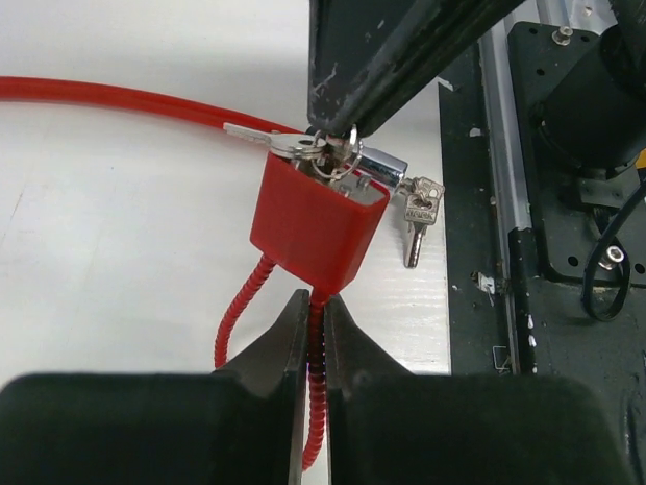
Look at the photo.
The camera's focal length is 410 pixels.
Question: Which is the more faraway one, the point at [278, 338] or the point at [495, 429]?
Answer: the point at [278, 338]

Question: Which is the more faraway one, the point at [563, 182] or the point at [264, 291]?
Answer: the point at [563, 182]

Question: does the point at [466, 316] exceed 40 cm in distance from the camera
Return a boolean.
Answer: false

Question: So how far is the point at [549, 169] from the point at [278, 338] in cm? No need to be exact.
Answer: 22 cm

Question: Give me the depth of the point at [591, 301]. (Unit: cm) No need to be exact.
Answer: 22 cm

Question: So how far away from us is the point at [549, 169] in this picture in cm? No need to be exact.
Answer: 25 cm

